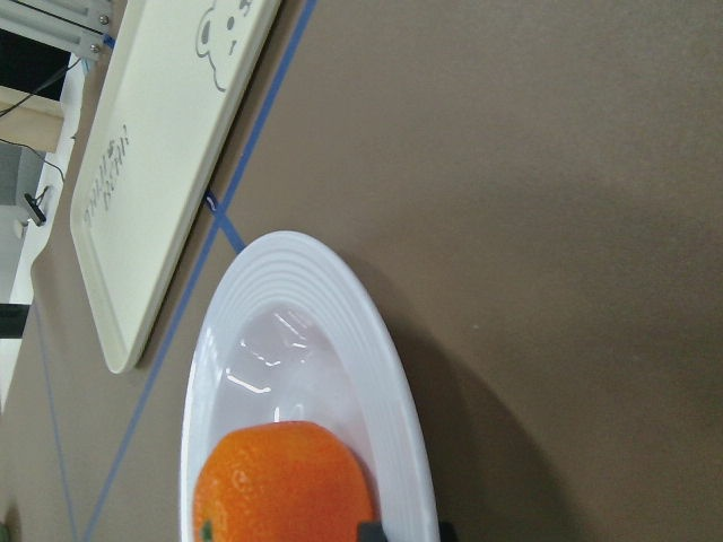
Query: Give me the range from the camera to pixel (674,390).
Result: 14.2 centimeters
Query: Give me the range from the camera to pixel (465,262).
Result: 19.6 centimeters
Query: Give me the range from the camera to pixel (233,464).
Result: 17.6 centimeters
Query: Give me the range from the camera to pixel (704,272).
Result: 13.9 centimeters
